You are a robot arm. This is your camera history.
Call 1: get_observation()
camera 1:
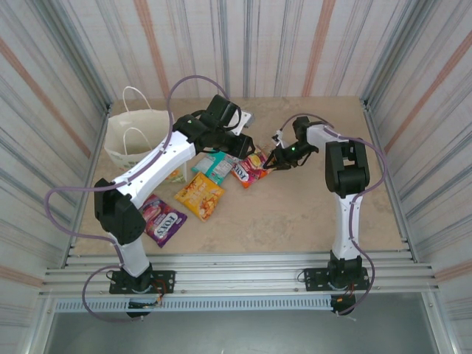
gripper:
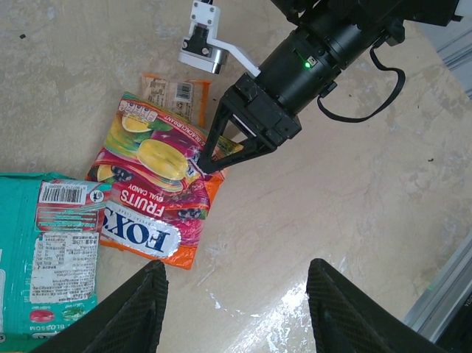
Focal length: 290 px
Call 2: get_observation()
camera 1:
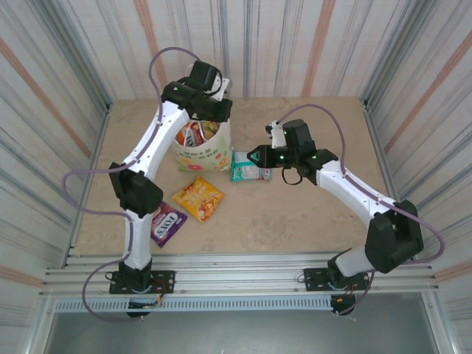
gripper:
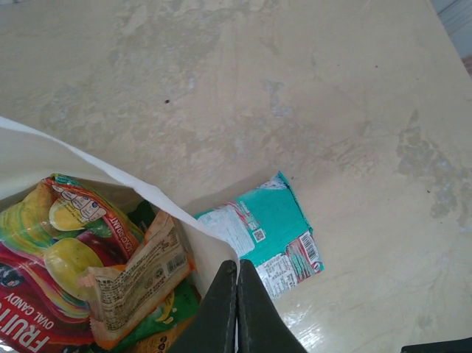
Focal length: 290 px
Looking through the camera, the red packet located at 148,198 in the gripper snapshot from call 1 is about 279 mm away.
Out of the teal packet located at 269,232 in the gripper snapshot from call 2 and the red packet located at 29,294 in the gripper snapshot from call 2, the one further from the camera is the teal packet.
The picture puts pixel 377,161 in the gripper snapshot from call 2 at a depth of 422 mm.
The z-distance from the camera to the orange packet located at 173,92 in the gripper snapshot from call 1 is 315 mm.
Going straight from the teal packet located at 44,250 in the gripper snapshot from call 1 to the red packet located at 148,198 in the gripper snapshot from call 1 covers 95 mm.
